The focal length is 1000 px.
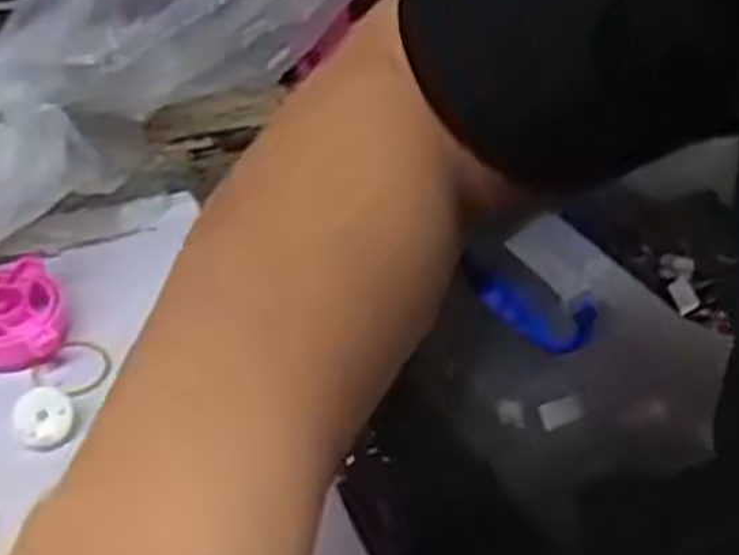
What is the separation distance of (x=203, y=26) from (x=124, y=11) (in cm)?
3.6

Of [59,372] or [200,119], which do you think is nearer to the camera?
[59,372]

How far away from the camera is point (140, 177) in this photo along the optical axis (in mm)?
478

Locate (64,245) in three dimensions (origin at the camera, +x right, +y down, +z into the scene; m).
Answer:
(-0.139, -0.015, 0.451)

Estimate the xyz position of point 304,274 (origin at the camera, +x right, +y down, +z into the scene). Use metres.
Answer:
(-0.017, -0.001, 0.257)

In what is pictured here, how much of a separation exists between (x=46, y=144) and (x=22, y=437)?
124 millimetres

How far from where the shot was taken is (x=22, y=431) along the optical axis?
0.361 meters

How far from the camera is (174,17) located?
43.1cm

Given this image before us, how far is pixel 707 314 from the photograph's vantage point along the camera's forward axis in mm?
920

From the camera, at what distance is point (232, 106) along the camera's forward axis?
1.709 ft

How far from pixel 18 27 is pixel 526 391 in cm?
51.6

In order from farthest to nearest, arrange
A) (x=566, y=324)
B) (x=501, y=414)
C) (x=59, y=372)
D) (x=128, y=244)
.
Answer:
(x=501, y=414)
(x=566, y=324)
(x=128, y=244)
(x=59, y=372)

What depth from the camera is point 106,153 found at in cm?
48.5

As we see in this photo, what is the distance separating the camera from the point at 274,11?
1.506ft

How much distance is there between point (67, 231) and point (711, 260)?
637 mm

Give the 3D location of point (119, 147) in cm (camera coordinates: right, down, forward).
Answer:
(-12.3, -6.4, 48.9)

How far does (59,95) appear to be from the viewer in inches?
16.56

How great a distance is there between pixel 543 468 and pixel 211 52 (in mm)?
411

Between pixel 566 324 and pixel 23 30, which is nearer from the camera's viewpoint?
pixel 23 30

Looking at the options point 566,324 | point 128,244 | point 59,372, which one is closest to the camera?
point 59,372

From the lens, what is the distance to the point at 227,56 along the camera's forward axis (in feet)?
1.499

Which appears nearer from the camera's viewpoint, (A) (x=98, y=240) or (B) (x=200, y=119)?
(A) (x=98, y=240)
